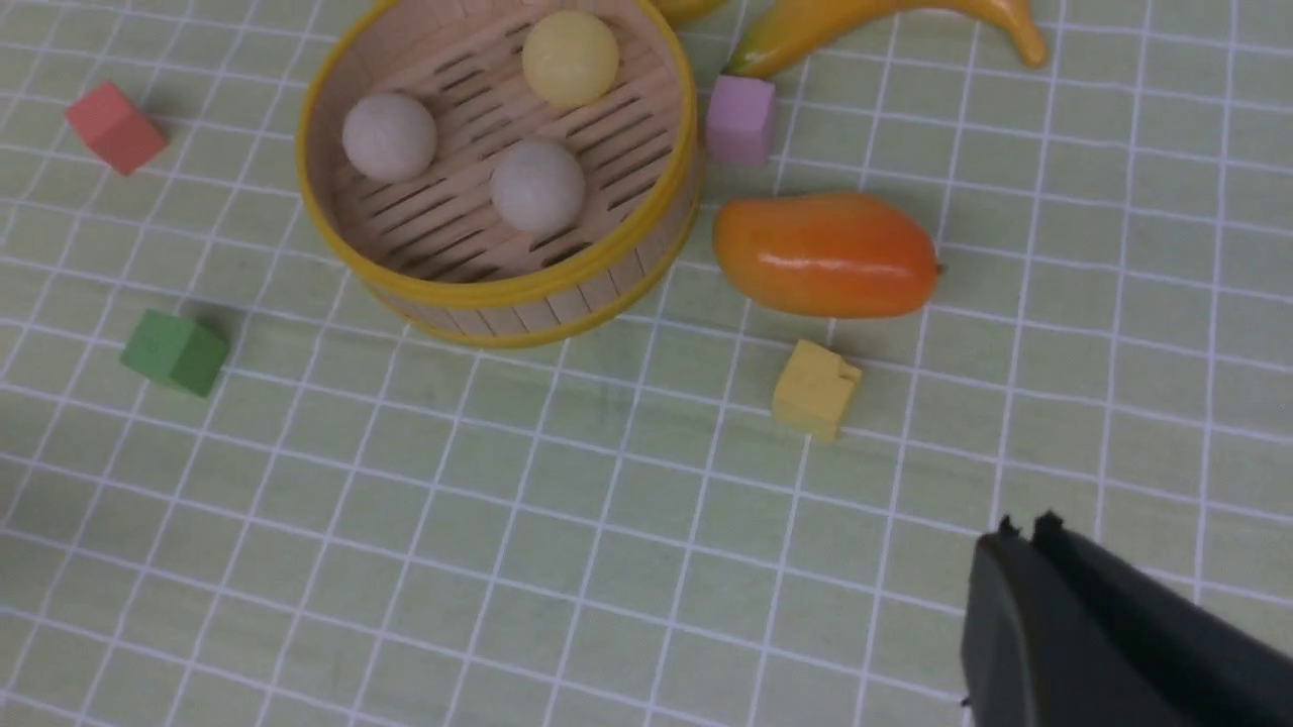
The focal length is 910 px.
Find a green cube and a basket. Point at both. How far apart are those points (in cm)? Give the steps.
Green cube: pixel (177, 351), depth ≈ 51.0 cm
Basket: pixel (491, 286), depth ≈ 46.3 cm
Gap in the image plane ≈ 18.5 cm
Depth gap = 51.0 − 46.3 = 4.7 cm
Straight-line distance = √(gap in the image plane² + depth gap²) = √(18.5² + 4.7²) = 19.1 cm
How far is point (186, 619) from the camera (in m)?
0.49
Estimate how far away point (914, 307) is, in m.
0.47
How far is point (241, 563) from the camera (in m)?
0.50
